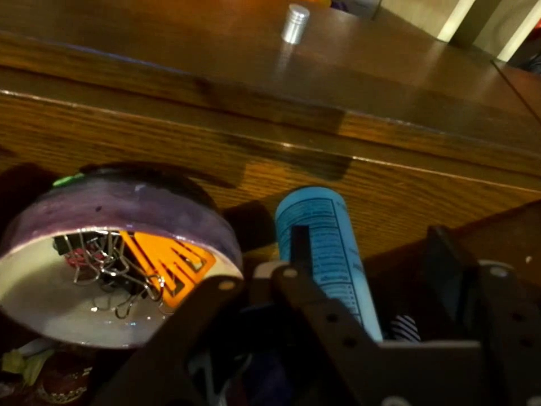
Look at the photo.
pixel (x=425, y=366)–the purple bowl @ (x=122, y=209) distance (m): 0.124
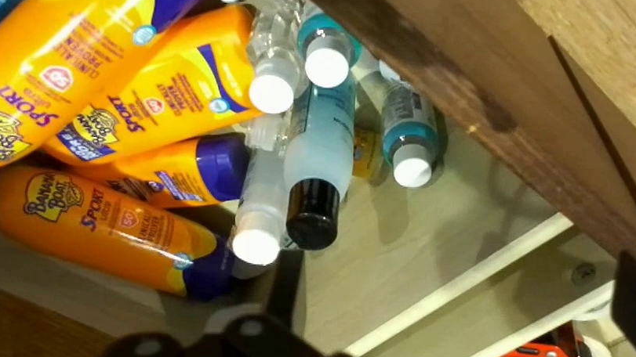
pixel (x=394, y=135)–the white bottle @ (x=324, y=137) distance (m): 0.054
